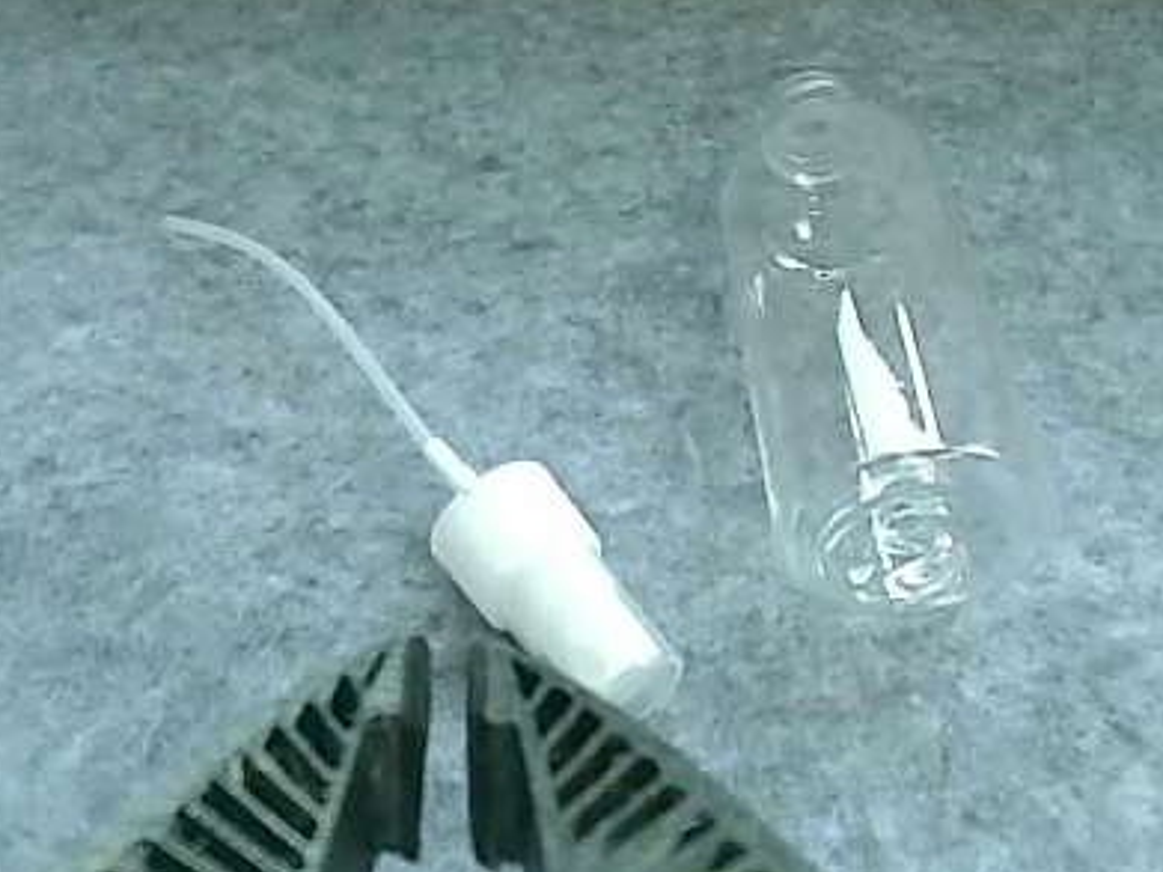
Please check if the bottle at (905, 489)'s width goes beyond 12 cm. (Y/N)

N.

